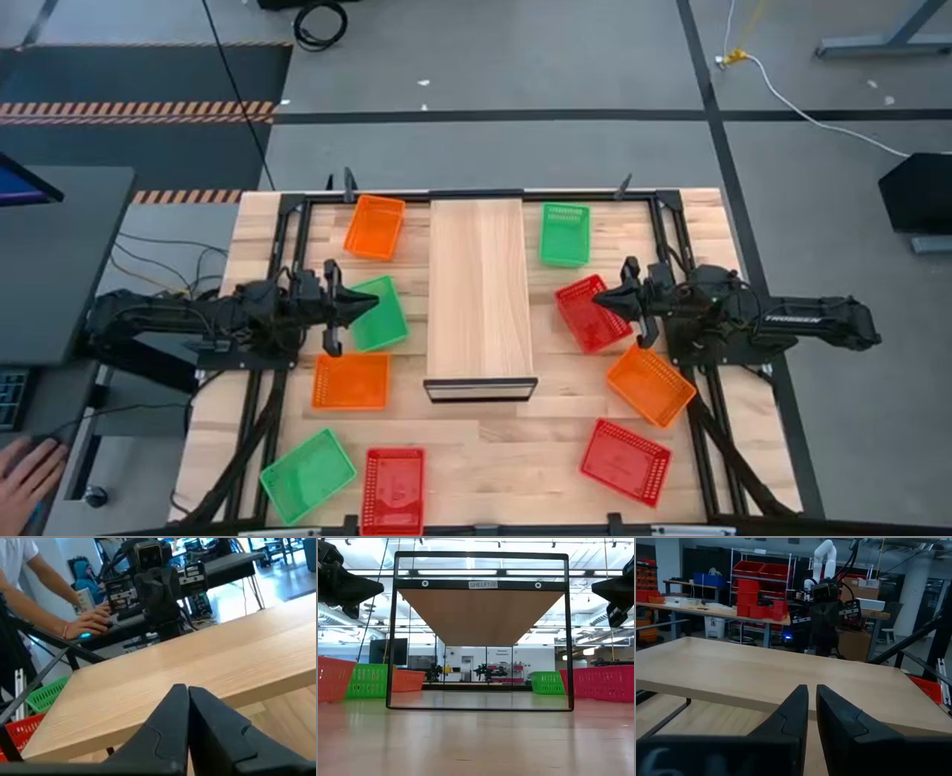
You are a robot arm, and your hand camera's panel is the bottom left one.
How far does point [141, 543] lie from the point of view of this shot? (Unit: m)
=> 0.568 m.
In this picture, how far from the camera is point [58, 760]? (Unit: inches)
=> 9.9 in.
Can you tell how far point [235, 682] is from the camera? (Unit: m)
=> 0.254 m.
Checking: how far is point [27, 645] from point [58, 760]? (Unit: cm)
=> 58.9 cm.
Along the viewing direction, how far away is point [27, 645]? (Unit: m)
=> 0.776 m.
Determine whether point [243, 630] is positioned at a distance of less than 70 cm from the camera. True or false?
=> True.
